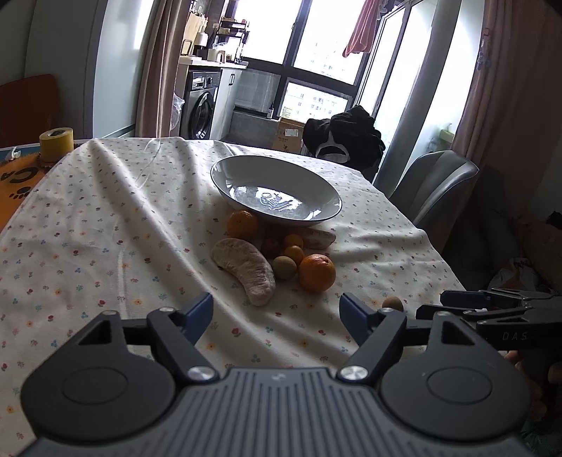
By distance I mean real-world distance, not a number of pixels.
**Give an estimate of the distance between the point at (252, 44) and the point at (435, 181). Round it. Use a full sentence.**
The distance separating the point at (252, 44) and the point at (435, 181) is roughly 2.51 m.

**I'm wondering how far the point at (282, 359) is from the point at (424, 162). Round it. Use a full sentence.**
The real-world distance between the point at (424, 162) and the point at (282, 359) is approximately 1.35 m.

**Depth to the point at (384, 228), please. Round it. Use a full sentence.**
The camera sees the point at (384, 228) at a depth of 0.46 m.

